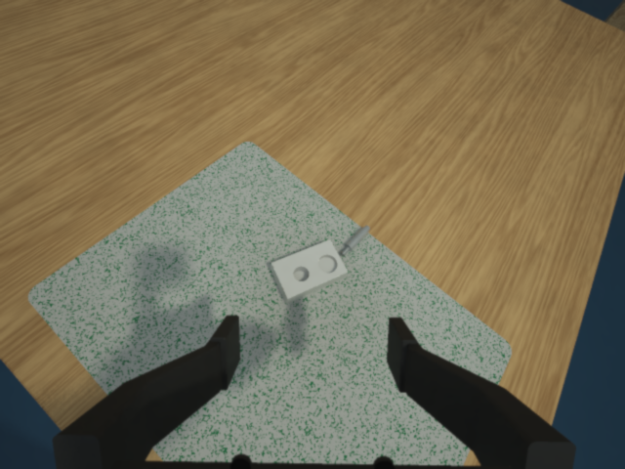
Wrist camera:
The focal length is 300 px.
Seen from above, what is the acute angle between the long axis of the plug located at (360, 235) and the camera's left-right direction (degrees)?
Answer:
around 48 degrees
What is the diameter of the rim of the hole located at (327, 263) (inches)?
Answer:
around 0.7 inches
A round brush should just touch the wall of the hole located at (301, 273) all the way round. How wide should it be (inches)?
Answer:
around 0.6 inches
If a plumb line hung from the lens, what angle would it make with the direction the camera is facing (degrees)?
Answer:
around 28 degrees
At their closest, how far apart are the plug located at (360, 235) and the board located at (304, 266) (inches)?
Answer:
around 0.3 inches
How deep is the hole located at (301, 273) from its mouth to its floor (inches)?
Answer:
around 0.5 inches
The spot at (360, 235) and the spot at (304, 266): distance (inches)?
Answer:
around 2.9 inches
